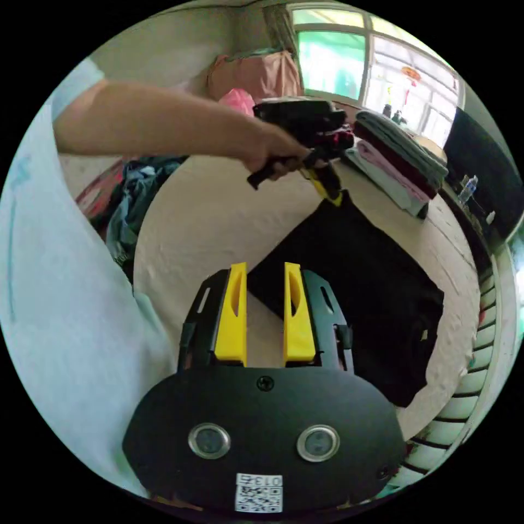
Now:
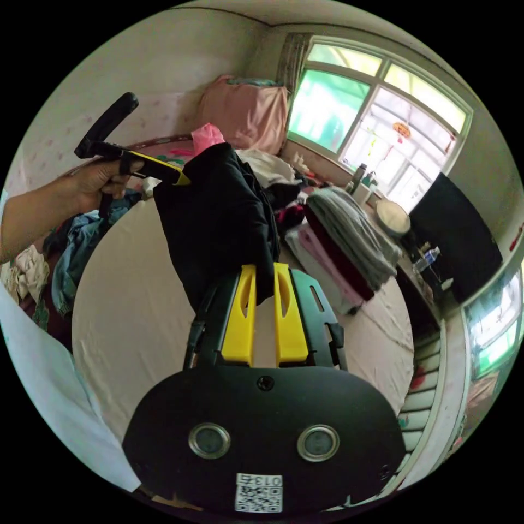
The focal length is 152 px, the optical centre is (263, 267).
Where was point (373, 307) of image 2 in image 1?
[436, 219]
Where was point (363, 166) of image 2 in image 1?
[388, 107]
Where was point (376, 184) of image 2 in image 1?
[405, 123]
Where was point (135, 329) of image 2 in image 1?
[220, 233]
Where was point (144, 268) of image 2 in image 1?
[219, 188]
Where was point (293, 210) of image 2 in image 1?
[344, 135]
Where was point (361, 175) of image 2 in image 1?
[389, 116]
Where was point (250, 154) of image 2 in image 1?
[289, 98]
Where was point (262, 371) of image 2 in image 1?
on the gripper
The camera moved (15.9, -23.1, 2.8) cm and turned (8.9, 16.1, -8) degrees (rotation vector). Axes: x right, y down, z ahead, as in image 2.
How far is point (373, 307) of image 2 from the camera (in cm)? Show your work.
In image 1: (436, 219)
Lens distortion: too large to triangulate
Depth ≈ 62.6 cm
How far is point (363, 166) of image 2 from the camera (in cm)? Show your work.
In image 1: (388, 107)
Lens distortion: too large to triangulate
Depth ≈ 123.9 cm
